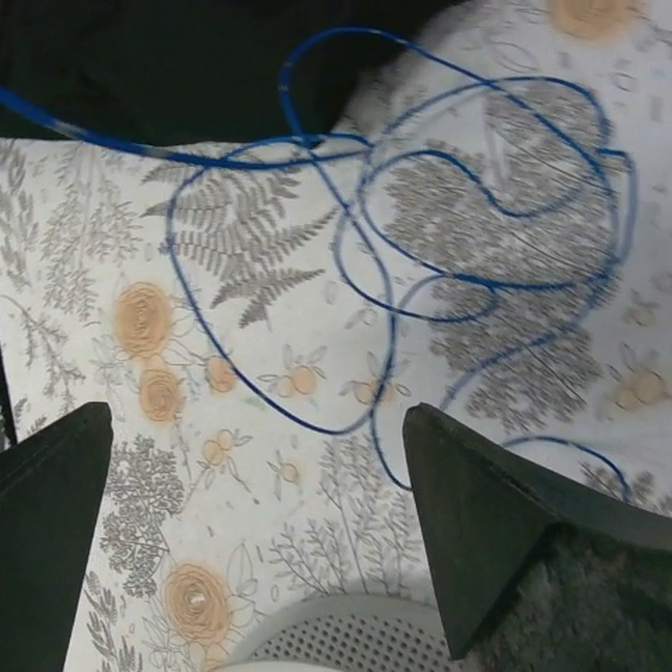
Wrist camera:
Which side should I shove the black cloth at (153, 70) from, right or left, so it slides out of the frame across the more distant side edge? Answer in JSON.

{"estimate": "left"}

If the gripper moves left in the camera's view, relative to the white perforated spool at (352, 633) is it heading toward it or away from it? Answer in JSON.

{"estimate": "away from it"}

